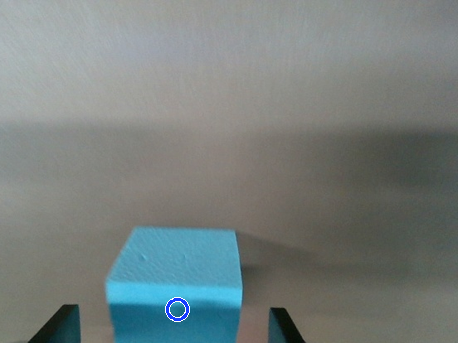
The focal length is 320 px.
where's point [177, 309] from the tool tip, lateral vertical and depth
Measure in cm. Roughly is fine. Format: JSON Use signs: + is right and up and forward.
{"right_cm": 0, "up_cm": 2, "forward_cm": -2}
